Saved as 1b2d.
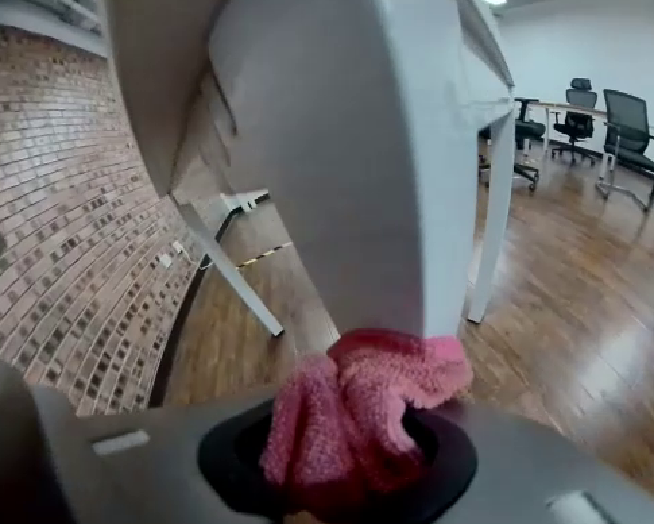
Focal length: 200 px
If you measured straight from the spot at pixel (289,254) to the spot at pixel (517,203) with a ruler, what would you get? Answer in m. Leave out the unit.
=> 1.731
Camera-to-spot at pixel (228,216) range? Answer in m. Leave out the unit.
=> 3.264
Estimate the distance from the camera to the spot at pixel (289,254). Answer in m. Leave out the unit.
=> 1.577
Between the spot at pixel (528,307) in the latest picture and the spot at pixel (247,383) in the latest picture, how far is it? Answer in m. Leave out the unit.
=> 1.207
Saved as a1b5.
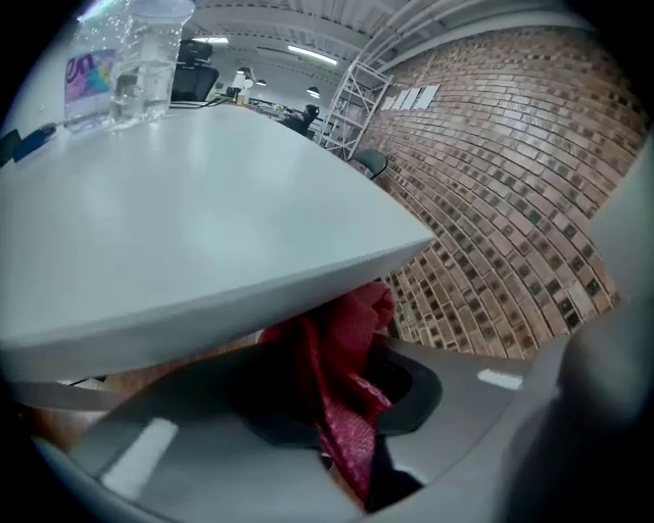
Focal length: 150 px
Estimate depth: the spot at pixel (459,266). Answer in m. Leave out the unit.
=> 0.616
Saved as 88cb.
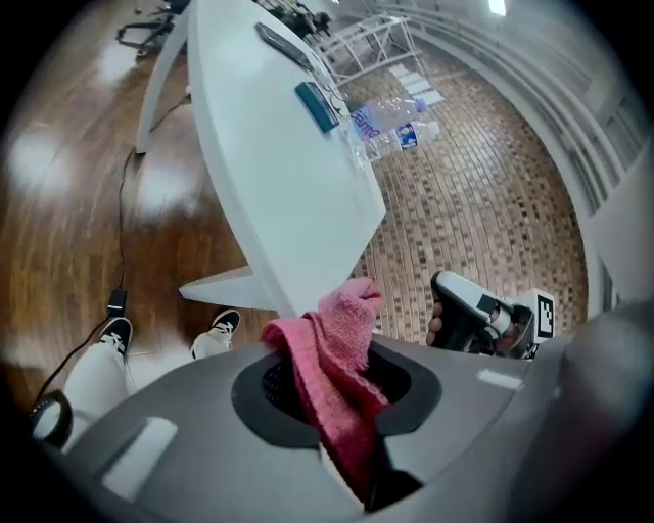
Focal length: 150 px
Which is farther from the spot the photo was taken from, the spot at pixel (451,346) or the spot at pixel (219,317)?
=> spot at pixel (219,317)
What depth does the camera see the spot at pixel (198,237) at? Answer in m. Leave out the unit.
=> 0.626
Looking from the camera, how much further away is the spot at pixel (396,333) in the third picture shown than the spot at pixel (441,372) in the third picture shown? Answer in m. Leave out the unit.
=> 1.112
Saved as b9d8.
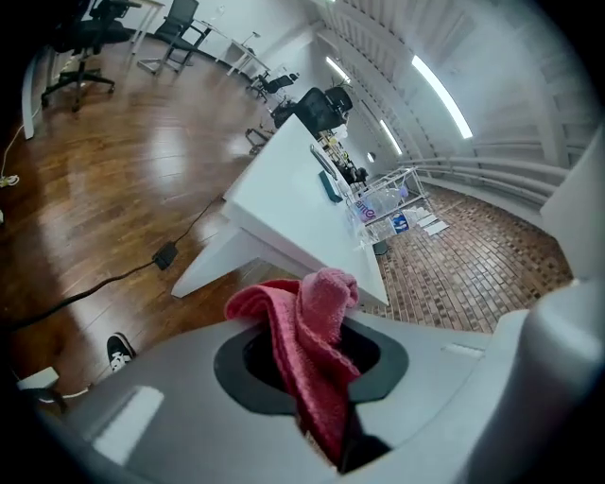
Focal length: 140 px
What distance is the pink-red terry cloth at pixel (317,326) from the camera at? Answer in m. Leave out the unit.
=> 0.074
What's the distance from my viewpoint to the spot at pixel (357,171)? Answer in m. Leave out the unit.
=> 3.566
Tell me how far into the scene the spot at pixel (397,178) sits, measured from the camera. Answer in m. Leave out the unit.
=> 2.358
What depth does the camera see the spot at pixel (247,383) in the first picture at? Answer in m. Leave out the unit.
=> 0.766
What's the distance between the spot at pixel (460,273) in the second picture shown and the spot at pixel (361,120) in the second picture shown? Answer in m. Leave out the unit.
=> 2.754
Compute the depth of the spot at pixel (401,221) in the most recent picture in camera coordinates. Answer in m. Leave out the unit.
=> 0.390
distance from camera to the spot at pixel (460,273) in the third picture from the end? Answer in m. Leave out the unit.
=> 0.604
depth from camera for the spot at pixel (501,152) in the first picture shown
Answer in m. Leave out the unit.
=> 0.320
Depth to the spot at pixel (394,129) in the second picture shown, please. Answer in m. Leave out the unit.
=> 1.292
